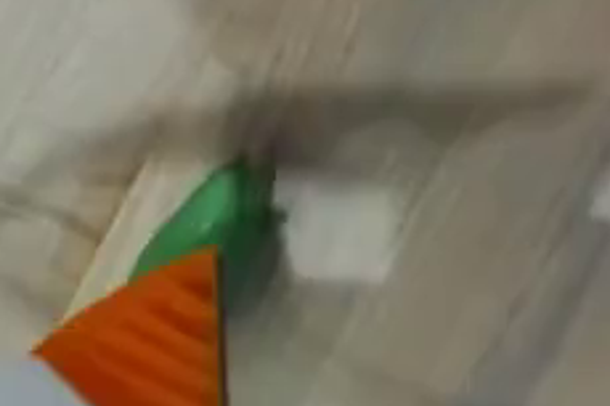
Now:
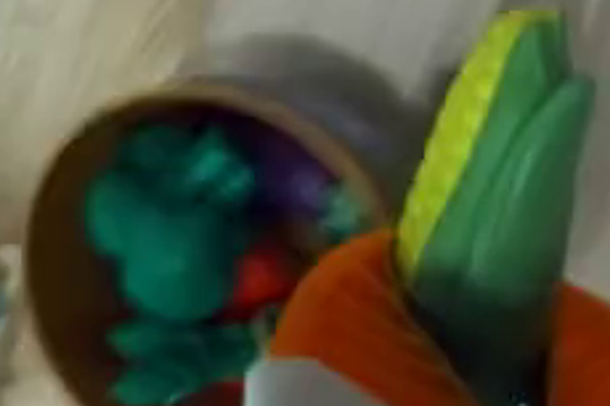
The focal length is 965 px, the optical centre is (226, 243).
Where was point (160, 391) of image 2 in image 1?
out of view
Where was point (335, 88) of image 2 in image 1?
out of view
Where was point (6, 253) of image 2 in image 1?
out of view
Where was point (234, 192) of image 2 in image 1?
out of view
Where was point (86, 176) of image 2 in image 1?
out of view
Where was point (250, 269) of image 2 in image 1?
out of view
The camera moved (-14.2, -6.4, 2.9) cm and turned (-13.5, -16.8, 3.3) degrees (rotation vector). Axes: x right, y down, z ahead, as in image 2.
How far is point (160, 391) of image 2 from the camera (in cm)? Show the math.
Same point in image 1: out of view, so can't triangulate
Depth by eye ≈ 32.9 cm
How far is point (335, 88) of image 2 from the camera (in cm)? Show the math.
Same point in image 1: out of view, so can't triangulate
Depth by eye ≈ 37.2 cm
